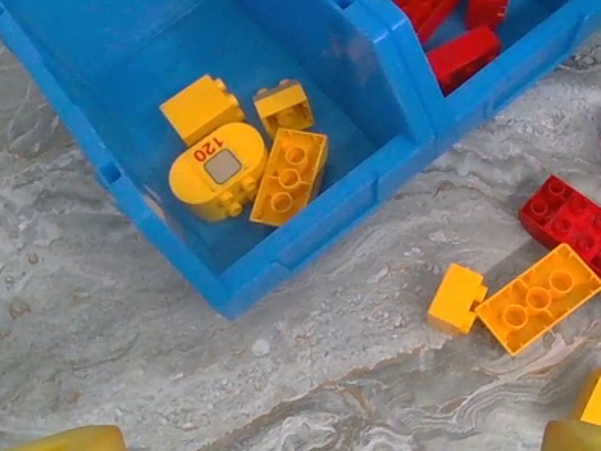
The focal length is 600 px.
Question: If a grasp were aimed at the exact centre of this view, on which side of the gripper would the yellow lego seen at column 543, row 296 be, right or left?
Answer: Right.

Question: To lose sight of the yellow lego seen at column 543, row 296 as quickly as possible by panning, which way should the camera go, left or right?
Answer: Left.

